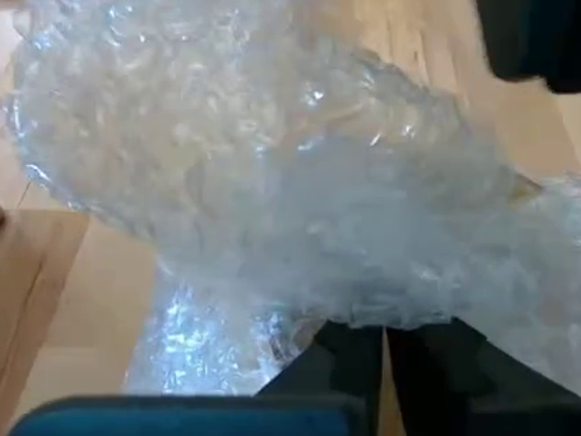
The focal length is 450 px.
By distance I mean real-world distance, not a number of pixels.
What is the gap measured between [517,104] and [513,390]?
0.282m

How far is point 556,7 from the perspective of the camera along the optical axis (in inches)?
2.31

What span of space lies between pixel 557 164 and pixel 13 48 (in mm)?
362

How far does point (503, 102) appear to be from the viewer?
0.950 feet

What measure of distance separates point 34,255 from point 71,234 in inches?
0.74

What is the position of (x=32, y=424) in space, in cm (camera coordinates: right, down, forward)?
(-2.0, 1.6, 3.7)

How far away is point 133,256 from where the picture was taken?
0.758 ft

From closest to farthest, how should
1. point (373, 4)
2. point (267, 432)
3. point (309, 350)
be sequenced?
point (267, 432)
point (309, 350)
point (373, 4)

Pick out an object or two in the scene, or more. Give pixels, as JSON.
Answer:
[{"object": "clear bubble wrap", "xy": [313, 204]}]

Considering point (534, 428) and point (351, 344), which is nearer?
point (534, 428)

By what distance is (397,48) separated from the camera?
0.322 metres

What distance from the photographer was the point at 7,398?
0.195 metres

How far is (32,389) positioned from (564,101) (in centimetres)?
34.3

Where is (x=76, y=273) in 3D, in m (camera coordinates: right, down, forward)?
(-0.101, 0.026, 0.227)

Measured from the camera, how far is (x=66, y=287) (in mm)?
223

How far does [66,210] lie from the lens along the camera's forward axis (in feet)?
0.811

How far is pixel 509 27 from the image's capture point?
0.205 feet

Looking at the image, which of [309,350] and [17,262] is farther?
[17,262]
